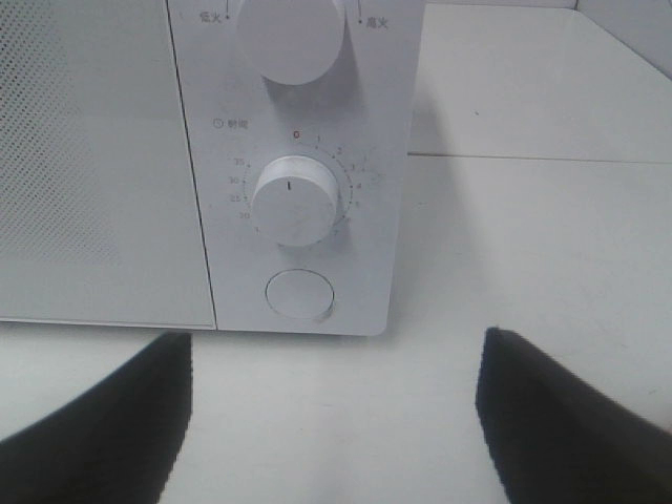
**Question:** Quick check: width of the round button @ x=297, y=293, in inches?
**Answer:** 1.4 in

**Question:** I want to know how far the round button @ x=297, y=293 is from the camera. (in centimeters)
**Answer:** 27.2 cm

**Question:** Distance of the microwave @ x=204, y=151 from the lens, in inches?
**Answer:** 8.9 in

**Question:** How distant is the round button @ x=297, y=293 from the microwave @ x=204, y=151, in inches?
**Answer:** 3.5 in

